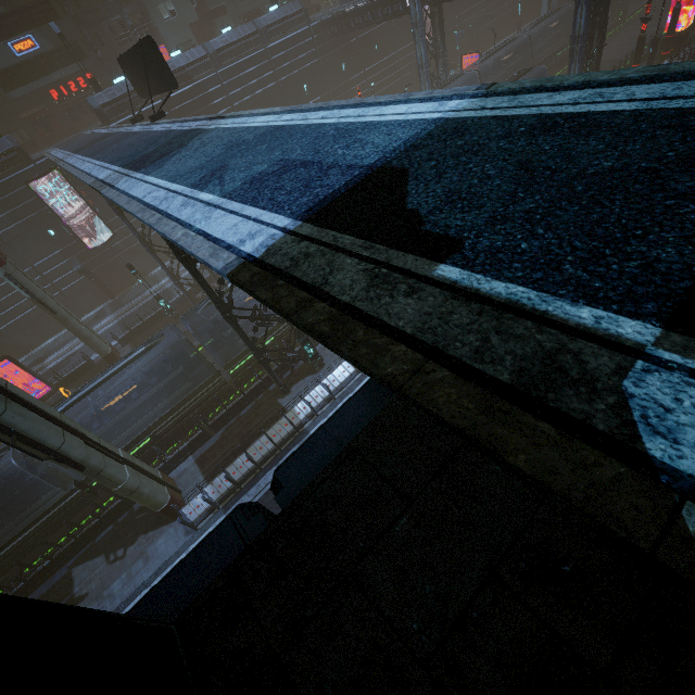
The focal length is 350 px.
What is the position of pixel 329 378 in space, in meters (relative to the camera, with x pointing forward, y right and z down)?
(17.95, -0.93, 1.60)

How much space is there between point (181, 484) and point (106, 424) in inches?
181

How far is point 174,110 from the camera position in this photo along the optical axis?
3247cm

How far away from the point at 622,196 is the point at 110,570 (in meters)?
21.0

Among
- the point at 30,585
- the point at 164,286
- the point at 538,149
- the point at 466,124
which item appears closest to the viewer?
the point at 538,149

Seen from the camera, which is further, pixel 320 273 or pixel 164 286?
pixel 164 286

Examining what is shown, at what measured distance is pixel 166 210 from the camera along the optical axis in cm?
643

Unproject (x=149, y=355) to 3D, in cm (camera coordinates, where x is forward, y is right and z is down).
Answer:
(2606, -1486, 61)

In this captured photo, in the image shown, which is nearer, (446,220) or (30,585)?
(446,220)

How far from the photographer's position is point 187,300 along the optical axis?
1174 inches

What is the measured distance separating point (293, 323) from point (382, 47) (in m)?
54.9

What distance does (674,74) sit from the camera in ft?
12.1

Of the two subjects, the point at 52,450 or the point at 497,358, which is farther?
the point at 52,450

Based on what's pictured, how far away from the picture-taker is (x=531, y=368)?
194 centimetres

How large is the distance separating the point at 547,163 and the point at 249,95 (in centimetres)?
4264

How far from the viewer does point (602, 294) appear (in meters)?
2.11

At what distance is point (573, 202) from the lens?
9.12 feet

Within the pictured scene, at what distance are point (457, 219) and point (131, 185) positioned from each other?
9.14 m

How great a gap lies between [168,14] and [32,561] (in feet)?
173

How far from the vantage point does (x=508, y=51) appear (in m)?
35.1

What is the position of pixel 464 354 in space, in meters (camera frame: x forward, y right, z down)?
(2.17, 0.73, 0.04)

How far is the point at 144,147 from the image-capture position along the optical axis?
42.0ft

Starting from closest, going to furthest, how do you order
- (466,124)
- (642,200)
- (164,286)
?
(642,200)
(466,124)
(164,286)
